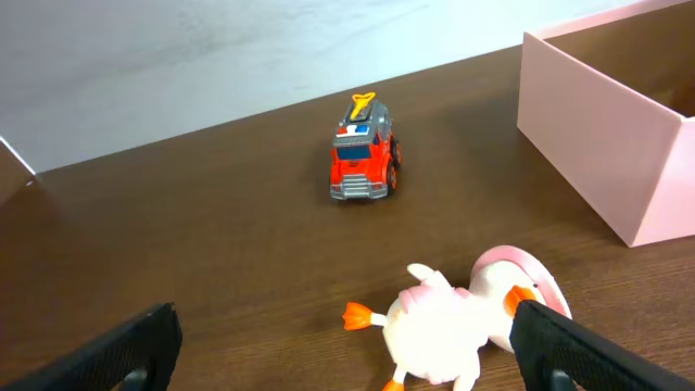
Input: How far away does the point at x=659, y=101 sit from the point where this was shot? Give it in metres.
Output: Approximately 0.361 m.
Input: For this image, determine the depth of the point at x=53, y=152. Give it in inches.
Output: Approximately 24.4 in.
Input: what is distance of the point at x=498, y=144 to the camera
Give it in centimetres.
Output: Approximately 37.3 cm.
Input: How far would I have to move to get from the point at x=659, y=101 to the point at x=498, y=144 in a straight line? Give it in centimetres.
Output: Approximately 16.9 cm.
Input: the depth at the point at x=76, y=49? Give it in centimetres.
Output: Approximately 52.3 cm.
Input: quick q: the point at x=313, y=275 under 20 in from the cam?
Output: Yes.
